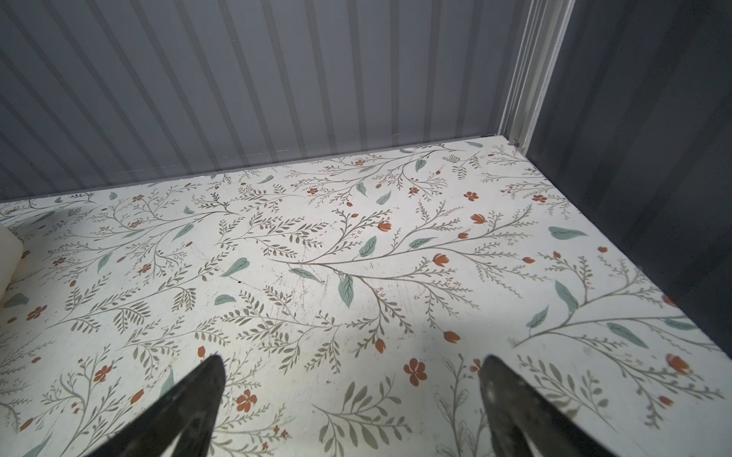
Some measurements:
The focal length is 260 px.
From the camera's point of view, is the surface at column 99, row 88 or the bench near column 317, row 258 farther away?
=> the surface at column 99, row 88
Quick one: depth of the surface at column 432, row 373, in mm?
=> 186 mm
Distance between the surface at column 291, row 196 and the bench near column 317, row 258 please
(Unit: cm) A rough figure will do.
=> 12 cm
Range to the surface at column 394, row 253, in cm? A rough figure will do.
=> 27 cm
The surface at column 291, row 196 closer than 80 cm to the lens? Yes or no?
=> yes
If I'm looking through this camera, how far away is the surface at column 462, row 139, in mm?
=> 428 mm
